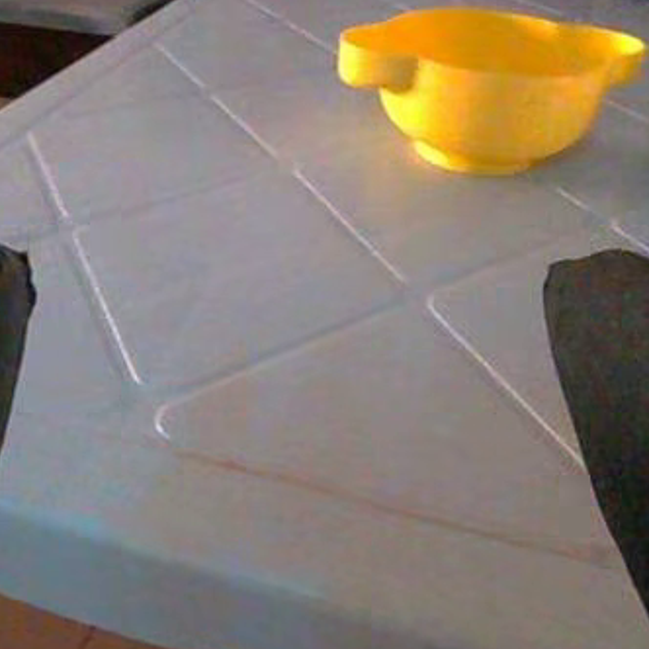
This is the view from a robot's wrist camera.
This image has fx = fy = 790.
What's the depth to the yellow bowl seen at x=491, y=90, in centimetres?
31.9 centimetres.
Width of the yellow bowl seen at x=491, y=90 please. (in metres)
0.108 metres.
